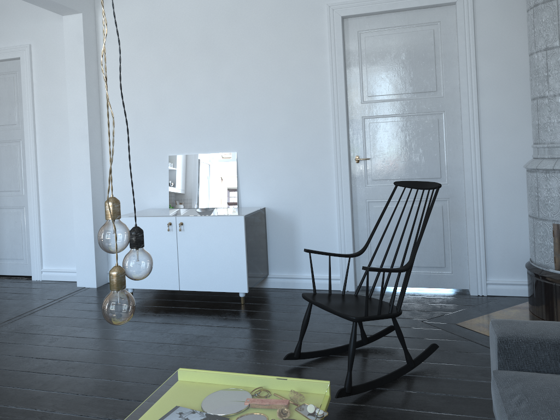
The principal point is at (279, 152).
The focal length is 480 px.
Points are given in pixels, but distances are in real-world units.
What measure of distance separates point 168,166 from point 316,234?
61.3 inches

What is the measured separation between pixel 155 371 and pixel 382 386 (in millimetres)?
1282

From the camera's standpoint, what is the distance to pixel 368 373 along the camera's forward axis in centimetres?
262

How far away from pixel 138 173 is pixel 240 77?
1.39 metres

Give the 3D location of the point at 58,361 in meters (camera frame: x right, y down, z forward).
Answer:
(-1.37, 1.29, 2.99)

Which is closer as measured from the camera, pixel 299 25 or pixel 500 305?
pixel 500 305

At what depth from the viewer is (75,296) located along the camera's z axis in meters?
4.41

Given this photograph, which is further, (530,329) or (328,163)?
(328,163)

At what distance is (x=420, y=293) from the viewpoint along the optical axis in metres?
3.96

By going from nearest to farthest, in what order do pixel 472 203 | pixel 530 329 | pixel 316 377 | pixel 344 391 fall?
pixel 530 329 → pixel 344 391 → pixel 316 377 → pixel 472 203

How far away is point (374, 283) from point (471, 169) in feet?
4.88

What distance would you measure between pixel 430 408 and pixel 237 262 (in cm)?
193

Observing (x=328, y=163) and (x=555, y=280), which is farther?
(x=328, y=163)

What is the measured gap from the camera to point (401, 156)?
406 centimetres

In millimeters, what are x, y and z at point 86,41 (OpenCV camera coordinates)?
(-1878, -1073, 4664)

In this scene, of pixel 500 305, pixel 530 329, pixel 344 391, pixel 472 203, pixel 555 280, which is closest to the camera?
pixel 530 329

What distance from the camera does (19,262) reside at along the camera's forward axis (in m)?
5.21

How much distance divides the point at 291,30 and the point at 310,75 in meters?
0.44

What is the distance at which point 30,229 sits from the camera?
16.6ft

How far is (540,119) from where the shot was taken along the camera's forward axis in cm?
330

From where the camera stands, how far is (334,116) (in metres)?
4.13

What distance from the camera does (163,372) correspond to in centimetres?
276

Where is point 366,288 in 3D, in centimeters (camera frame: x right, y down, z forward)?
(43, 68, 241)
